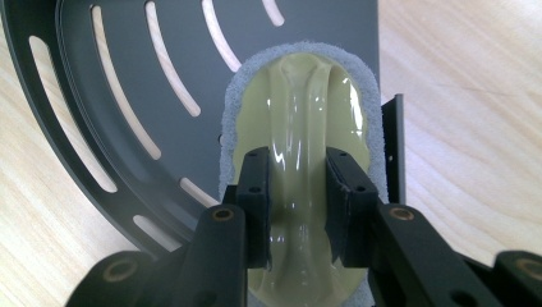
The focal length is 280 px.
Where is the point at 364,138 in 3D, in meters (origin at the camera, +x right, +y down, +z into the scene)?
(0.044, -0.007, 0.129)

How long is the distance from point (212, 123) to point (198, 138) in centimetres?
1.4

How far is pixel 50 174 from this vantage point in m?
0.20

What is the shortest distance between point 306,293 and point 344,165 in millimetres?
46

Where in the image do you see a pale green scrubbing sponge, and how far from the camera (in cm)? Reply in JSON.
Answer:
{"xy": [301, 115], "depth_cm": 9.7}

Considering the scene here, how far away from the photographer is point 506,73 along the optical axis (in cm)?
16.6

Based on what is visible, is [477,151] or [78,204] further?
[78,204]

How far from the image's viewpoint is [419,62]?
0.17m

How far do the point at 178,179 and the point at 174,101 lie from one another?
53 mm

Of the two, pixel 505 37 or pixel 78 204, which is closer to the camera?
pixel 505 37

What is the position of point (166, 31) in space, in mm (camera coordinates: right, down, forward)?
(-71, -83, 189)

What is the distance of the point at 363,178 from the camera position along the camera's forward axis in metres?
0.08

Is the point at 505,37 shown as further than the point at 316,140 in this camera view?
Yes

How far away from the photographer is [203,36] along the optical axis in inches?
7.33

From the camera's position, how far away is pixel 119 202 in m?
0.17

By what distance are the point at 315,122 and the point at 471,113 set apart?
0.13 m

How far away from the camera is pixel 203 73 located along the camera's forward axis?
0.19 m

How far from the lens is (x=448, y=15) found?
6.64 inches
